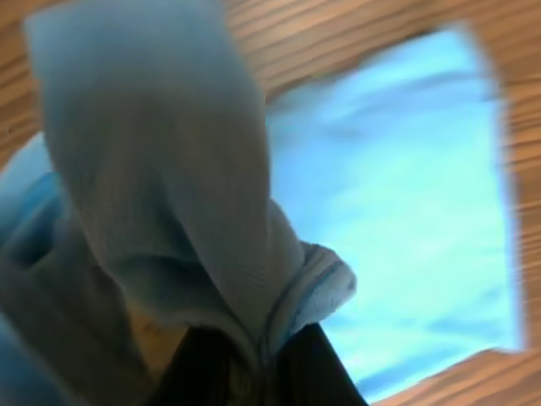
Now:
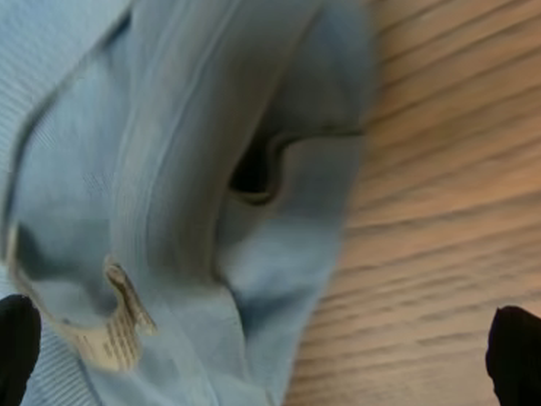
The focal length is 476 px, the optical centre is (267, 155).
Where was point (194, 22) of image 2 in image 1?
[209, 34]
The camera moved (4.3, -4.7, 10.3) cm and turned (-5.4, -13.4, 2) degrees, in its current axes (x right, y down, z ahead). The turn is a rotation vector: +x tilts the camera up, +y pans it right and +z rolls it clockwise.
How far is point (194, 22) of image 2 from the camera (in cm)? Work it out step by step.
Match in image 1: (209, 34)
Lens distortion: small
Without the rotation = (209, 34) rotated by (5.4, 13.4, -2) degrees = (316, -15)
Disparity in x = 316 − 194 = 122 px
Pixels from centre = 316 − 267 = 49 px
Depth = (focal length × move right − pixels from centre × move ahead) ÷ disparity = (476 × 4.3 − 49 × 10.3) ÷ 122 = (2046.8 − 504.7) ÷ 122 = 1542.1 ÷ 122 = 12.6 cm
